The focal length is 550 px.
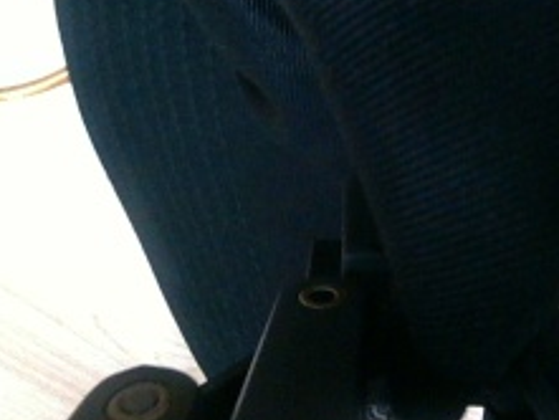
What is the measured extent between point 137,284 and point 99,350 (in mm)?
37

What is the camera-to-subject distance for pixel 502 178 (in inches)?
2.55

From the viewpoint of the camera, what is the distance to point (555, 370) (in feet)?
0.200

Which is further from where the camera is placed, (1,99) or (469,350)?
(1,99)

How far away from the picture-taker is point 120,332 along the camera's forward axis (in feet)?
0.820

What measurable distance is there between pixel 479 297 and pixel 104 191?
7.38 inches

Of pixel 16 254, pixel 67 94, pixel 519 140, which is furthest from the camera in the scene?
pixel 16 254

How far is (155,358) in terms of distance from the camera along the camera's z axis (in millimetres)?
253

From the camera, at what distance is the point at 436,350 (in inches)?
2.87

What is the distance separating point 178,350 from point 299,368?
197mm

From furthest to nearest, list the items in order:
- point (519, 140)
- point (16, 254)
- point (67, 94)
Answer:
point (16, 254) > point (67, 94) > point (519, 140)

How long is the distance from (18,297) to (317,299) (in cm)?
20.4

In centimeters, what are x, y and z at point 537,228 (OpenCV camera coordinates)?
(3.2, 0.2, 6.5)

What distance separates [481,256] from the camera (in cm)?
6.7

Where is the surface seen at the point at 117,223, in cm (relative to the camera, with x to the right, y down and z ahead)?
(-6.5, 0.5, 23.3)

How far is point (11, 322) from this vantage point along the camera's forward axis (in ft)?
0.826

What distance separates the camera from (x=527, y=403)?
0.225 ft

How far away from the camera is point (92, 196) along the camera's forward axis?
0.754ft

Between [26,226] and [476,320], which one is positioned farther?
[26,226]

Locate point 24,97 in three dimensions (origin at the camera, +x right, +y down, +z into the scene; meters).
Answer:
(-0.096, -0.043, 0.219)

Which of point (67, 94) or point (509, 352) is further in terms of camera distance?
point (67, 94)

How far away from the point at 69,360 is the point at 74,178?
0.276 feet

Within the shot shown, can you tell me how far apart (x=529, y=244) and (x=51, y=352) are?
237mm
